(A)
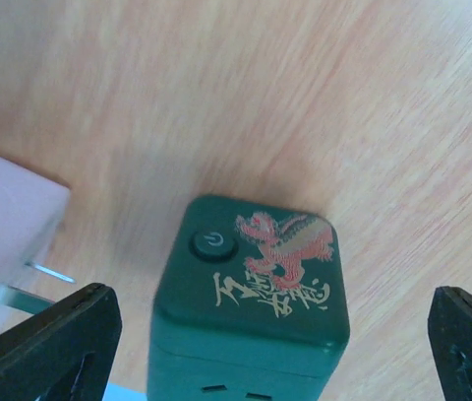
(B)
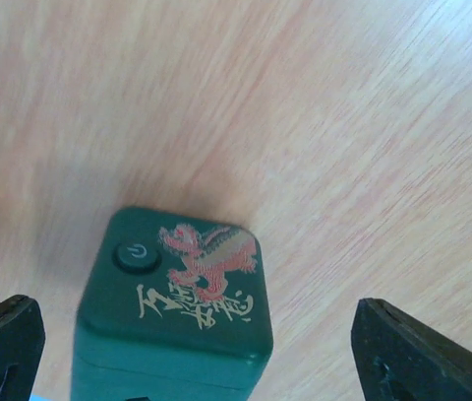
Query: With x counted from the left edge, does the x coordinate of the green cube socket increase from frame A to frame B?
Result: no
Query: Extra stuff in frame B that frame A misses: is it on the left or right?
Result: right
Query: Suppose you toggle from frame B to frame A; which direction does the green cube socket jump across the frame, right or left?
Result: right
